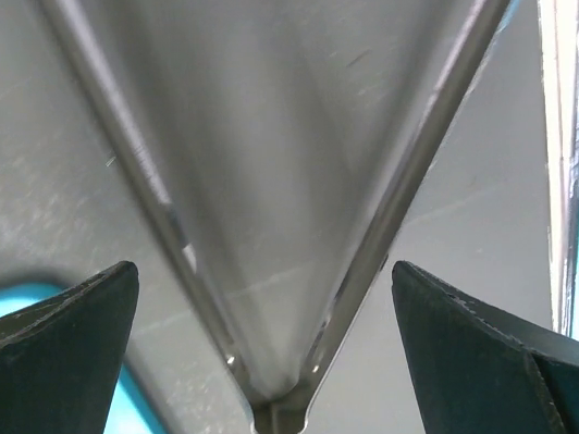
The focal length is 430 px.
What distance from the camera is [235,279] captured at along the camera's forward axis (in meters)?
0.169

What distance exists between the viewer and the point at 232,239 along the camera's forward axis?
16.2cm

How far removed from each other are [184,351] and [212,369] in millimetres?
16

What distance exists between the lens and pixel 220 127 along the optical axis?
14.3 cm

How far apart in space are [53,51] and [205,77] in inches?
1.84

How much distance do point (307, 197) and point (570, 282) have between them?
12.4cm

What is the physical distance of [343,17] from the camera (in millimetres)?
132

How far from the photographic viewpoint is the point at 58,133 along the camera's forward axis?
0.138 metres

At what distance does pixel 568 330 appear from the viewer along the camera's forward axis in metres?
0.199

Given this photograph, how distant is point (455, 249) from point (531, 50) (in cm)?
7.7

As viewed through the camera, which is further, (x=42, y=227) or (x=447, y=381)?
(x=42, y=227)

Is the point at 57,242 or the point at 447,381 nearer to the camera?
the point at 447,381

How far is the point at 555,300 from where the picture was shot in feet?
0.627

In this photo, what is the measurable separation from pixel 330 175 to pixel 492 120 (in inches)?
2.38

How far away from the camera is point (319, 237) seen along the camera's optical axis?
6.50 inches

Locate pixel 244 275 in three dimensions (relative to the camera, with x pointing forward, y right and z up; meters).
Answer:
(0.169, -0.018, -0.023)

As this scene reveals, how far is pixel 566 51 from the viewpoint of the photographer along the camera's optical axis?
5.65 inches

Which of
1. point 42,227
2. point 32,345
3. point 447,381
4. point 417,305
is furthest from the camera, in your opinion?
point 42,227

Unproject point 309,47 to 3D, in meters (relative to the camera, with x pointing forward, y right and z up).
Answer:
(0.135, 0.006, 0.054)

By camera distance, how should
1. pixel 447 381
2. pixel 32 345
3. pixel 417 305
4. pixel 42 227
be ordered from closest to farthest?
1. pixel 32 345
2. pixel 447 381
3. pixel 417 305
4. pixel 42 227

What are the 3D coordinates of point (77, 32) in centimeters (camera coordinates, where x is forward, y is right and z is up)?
(12.6, -6.4, 5.6)

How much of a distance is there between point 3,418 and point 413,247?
0.465 ft

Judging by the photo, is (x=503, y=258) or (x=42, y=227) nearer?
(x=42, y=227)
